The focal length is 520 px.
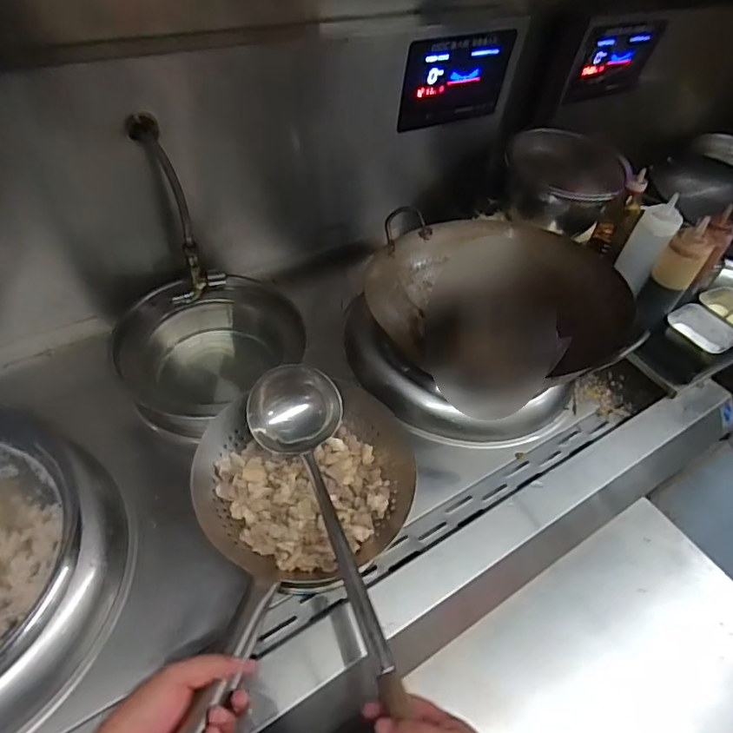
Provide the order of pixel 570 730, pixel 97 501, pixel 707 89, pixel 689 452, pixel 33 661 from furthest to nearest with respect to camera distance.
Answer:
pixel 707 89, pixel 689 452, pixel 97 501, pixel 570 730, pixel 33 661

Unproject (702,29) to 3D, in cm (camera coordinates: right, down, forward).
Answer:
(99.0, -99.3, 153.6)

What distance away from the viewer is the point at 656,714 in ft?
2.138

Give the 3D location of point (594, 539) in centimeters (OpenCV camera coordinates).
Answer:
(33.3, 25.3, 76.0)

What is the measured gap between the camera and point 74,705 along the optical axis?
58.6cm

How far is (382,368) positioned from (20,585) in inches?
23.05

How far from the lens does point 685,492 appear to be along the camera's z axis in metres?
1.950

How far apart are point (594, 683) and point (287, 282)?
2.813 ft

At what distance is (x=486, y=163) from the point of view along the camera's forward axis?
1.203m

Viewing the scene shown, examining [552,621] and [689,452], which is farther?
[689,452]

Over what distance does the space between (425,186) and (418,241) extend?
14.83 inches

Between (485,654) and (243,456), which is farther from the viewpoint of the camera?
(243,456)

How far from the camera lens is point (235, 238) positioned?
41.20 inches

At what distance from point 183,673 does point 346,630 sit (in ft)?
0.777

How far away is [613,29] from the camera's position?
41.59 inches

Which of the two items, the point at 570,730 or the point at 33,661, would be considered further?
the point at 570,730

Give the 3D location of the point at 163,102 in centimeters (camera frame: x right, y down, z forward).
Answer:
(-35.3, -45.8, 90.5)

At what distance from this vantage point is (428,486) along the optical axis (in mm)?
792

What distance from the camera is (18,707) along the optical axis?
1.861ft

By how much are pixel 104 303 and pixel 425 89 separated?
72.8cm

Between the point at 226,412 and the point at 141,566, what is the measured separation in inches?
8.98

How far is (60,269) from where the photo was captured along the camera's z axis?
973 millimetres

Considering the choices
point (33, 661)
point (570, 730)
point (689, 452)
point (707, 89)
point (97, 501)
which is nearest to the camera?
point (33, 661)
